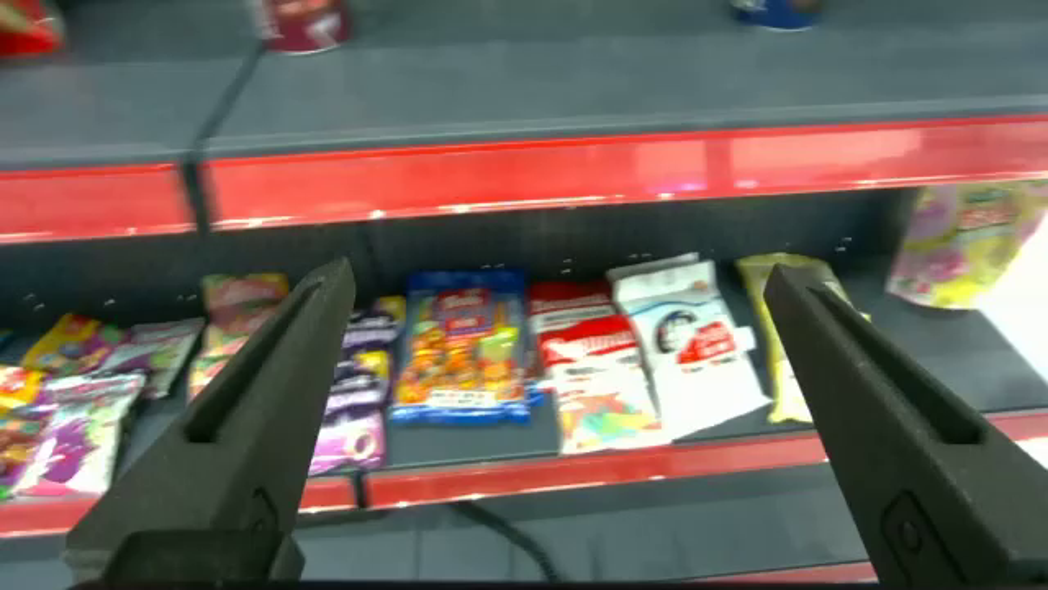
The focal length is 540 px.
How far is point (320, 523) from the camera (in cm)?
93.7
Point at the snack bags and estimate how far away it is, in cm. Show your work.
Location: (467, 343)
Edges: (403, 348), (526, 348)
Apparent size = 526 - 403 = 123 px
Actual size ≈ 15.5 cm
Distance = focal length · actual size / apparent size = 540 · 15.5 / 123 = 68.0 cm
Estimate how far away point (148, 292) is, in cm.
76.0
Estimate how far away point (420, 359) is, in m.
0.671
